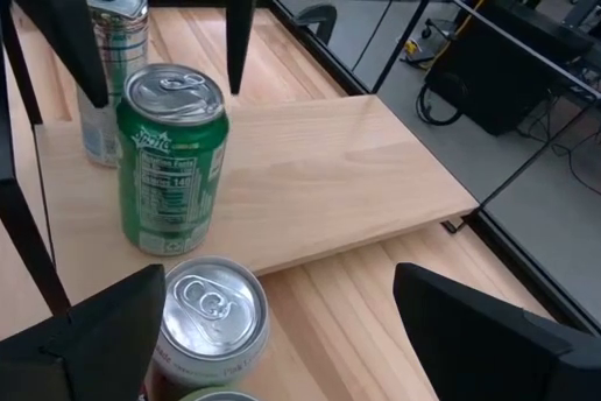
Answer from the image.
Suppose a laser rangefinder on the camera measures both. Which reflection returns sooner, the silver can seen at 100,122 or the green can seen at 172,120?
the green can
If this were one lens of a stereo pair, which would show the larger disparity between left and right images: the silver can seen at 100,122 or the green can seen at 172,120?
the green can
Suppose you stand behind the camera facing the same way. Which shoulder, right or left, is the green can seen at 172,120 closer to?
left
